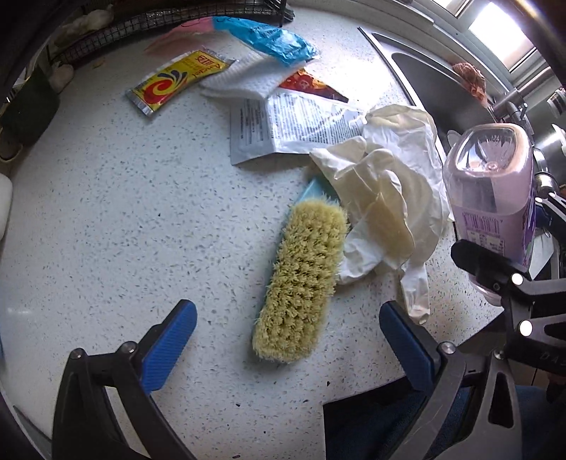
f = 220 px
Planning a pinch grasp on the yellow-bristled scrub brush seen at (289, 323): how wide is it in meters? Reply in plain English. I'd estimate 0.031 metres.
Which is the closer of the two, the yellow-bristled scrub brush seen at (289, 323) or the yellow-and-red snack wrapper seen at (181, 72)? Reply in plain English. The yellow-bristled scrub brush, by the look of it.
